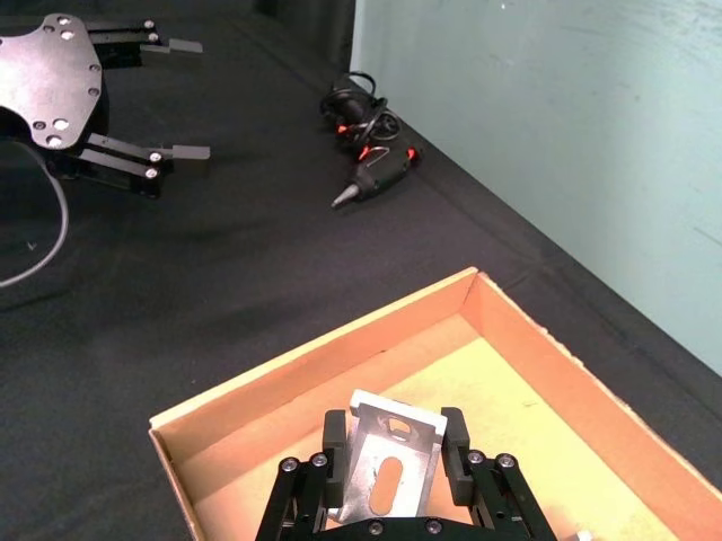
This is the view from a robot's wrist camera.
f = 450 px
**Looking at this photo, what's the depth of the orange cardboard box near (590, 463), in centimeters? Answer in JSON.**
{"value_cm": 24.6}

